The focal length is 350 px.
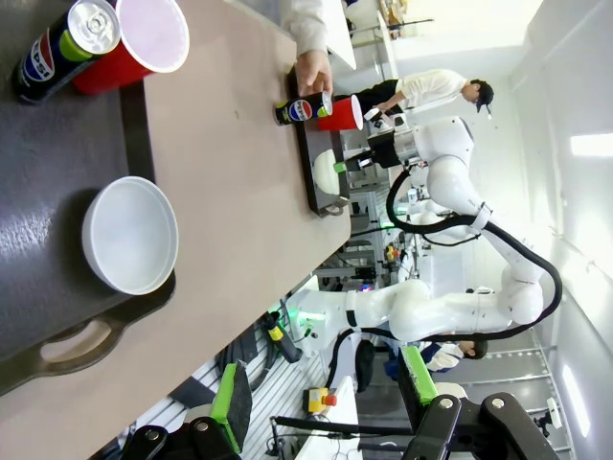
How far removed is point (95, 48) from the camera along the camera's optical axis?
8.14 inches

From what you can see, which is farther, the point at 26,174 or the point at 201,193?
the point at 201,193

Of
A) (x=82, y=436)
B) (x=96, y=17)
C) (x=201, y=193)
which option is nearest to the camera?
(x=96, y=17)

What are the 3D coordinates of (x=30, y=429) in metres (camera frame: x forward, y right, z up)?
(0.228, -0.264, -0.189)

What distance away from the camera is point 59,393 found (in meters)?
0.276

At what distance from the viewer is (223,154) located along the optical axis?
0.591 metres

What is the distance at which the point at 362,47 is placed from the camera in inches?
145.86

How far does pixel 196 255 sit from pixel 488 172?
4565 millimetres

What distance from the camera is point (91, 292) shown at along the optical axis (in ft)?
1.063

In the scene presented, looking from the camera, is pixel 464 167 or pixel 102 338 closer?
pixel 102 338

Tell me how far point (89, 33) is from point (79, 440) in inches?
15.70

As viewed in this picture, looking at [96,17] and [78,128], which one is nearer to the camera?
[96,17]

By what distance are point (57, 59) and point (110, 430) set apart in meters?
0.396

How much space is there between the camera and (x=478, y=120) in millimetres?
4013

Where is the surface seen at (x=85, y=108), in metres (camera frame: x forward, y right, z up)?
(0.312, -0.232, 0.140)

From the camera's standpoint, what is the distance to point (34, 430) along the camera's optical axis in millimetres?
232

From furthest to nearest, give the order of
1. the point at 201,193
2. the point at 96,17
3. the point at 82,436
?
1. the point at 201,193
2. the point at 82,436
3. the point at 96,17

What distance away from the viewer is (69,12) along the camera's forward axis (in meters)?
0.175

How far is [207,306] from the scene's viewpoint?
1.778 ft

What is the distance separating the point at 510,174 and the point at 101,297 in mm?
4870

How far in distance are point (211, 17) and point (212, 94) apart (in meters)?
0.161

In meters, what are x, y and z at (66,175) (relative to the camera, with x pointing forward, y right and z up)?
(0.297, -0.238, 0.063)

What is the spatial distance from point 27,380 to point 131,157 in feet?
0.901
